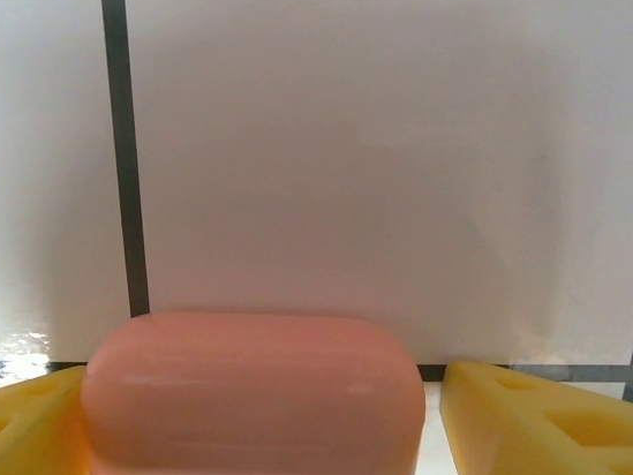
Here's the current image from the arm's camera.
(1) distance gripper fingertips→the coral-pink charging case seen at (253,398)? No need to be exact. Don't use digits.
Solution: twenty-four millimetres
